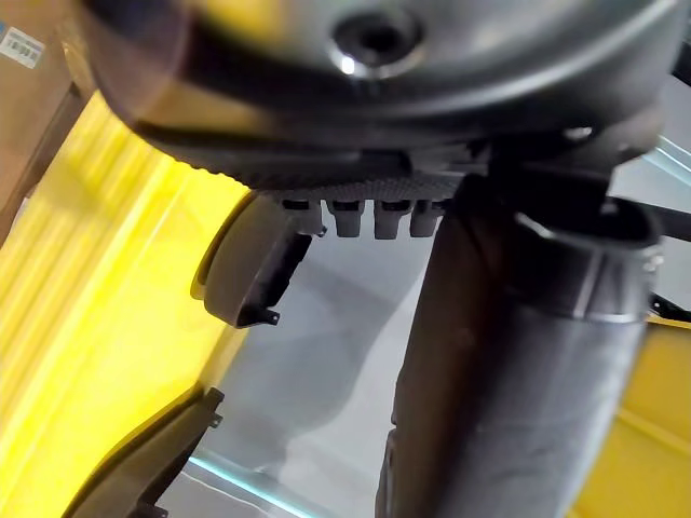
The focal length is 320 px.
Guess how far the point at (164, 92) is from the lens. 0.046 m
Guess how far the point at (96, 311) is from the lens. 0.156 m
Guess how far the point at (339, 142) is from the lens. 0.050 m
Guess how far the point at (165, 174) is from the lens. 0.150 m
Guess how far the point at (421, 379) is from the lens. 0.063 m
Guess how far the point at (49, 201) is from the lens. 0.142 m
